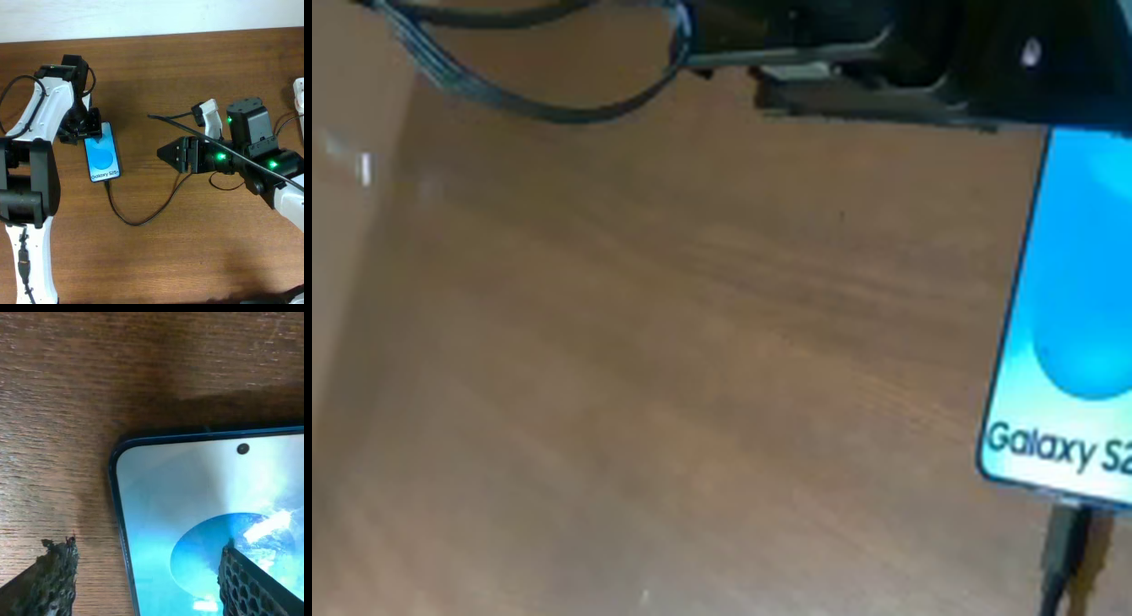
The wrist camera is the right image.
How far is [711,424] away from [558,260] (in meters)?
0.182

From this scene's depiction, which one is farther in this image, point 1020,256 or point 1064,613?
point 1020,256

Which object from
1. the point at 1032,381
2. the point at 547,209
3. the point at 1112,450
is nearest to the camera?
the point at 1112,450

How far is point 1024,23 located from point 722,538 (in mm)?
244

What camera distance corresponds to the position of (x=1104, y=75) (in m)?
0.299

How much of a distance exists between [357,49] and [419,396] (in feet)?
0.891

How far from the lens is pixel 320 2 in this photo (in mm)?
853

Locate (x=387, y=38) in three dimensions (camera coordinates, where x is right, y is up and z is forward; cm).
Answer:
(-22.5, 18.3, 87.7)

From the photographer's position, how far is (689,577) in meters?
0.461

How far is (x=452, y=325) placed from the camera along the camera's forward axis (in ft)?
2.351

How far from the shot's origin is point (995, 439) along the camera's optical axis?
13.34 inches

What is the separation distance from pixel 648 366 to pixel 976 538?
8.42 inches

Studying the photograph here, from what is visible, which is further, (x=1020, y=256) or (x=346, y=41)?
(x=346, y=41)

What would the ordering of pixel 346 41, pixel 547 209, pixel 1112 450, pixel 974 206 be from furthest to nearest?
pixel 346 41 → pixel 547 209 → pixel 974 206 → pixel 1112 450

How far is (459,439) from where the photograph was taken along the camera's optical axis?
2.199ft

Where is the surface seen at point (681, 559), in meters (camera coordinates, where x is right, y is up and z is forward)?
(-0.015, -0.100, 0.468)

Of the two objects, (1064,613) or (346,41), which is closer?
(1064,613)

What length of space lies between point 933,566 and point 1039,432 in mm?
59

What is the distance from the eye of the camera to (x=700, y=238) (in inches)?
20.24

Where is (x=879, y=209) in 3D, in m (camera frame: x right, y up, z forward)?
(0.056, 0.034, 0.420)

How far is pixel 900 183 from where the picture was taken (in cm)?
41.4

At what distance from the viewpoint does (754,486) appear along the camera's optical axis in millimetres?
441

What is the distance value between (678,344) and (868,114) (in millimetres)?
230
